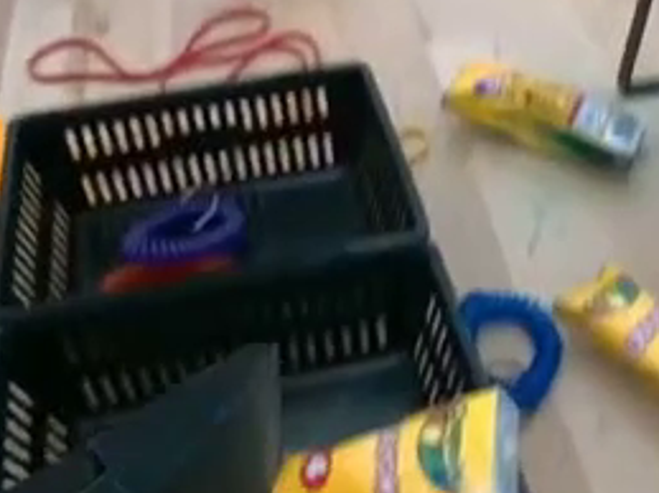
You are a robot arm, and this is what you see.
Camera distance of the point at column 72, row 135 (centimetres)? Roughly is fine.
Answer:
36
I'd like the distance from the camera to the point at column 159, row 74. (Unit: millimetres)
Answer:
457
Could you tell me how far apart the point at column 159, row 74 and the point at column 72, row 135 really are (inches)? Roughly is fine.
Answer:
4
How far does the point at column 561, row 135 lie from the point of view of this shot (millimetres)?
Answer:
384
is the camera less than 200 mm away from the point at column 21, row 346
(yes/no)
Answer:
no
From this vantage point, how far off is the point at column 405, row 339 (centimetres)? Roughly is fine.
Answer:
32
